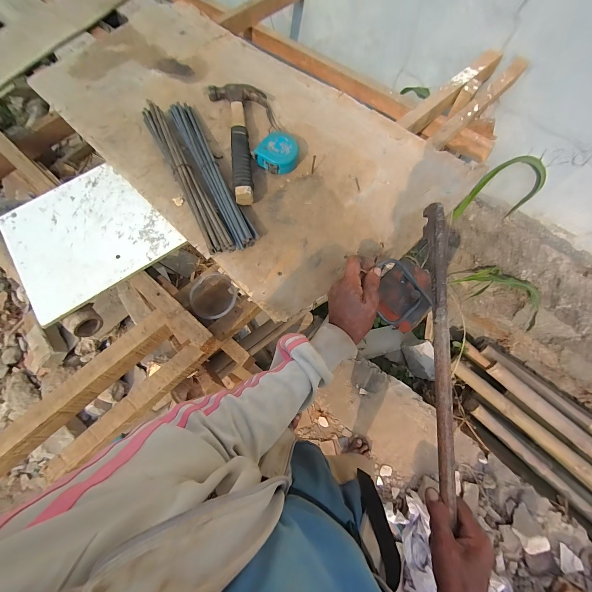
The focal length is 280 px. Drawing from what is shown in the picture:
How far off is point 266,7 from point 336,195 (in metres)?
1.019

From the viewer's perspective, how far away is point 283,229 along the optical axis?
53.2 centimetres

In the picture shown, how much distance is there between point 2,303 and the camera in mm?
1494

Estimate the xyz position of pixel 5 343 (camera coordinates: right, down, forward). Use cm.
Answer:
(-142.1, 23.3, 137.8)

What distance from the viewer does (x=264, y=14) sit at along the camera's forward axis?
105.3 centimetres

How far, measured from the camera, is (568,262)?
1131mm

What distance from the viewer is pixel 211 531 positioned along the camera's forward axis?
16.0cm

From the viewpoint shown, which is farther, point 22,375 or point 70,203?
point 22,375

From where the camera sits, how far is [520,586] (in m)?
1.040

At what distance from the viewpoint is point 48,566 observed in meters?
0.127

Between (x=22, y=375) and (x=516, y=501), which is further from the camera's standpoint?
(x=22, y=375)

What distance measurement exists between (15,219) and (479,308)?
182.3 cm

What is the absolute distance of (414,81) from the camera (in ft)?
3.437

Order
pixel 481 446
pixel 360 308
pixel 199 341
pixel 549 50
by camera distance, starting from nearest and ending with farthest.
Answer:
pixel 360 308 < pixel 199 341 < pixel 549 50 < pixel 481 446

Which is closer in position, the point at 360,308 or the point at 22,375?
the point at 360,308

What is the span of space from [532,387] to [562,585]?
726 mm

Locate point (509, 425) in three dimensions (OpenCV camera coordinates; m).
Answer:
(1.052, 0.640, 1.388)

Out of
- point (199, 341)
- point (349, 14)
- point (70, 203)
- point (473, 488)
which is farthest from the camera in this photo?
point (473, 488)

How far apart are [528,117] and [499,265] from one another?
590 mm

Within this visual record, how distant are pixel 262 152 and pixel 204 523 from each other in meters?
0.572

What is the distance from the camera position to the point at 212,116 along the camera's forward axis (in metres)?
0.650

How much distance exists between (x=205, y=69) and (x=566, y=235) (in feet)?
4.453

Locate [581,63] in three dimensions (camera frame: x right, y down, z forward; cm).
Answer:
(74.4, -60.6, 73.4)
